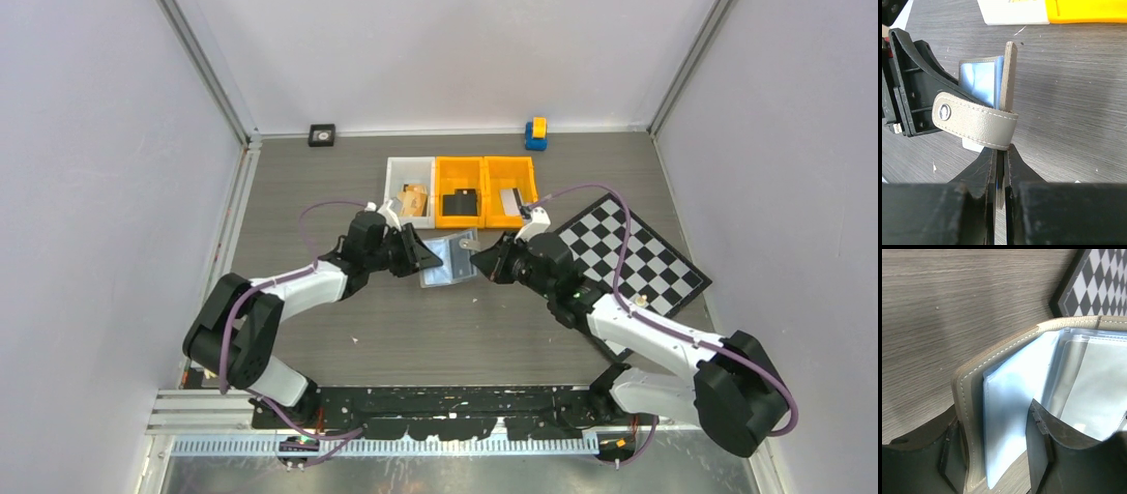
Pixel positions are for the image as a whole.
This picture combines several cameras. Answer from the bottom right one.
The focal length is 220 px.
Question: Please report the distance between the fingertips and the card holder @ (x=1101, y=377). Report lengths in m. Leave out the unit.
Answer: 0.069

